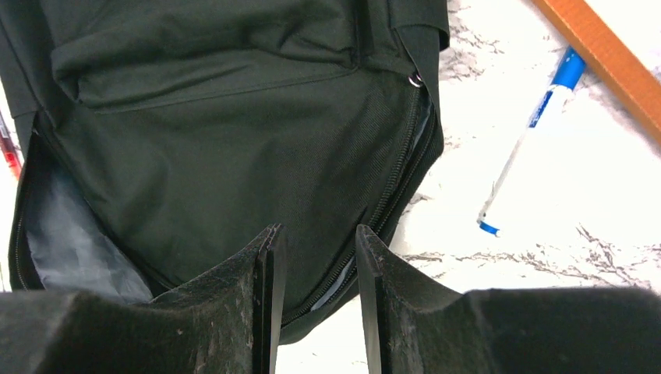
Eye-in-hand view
* **straight-line distance the surface at <30, 276> to the surface at <66, 217>:** 0.057 m
* **straight-line distance the surface at <146, 39> to the surface at <338, 275>:** 0.212 m
* **straight-line distance the surface at <575, 98> to the surface at <114, 163>:** 0.365 m
* **camera depth of the surface at <146, 39>:** 0.228 m
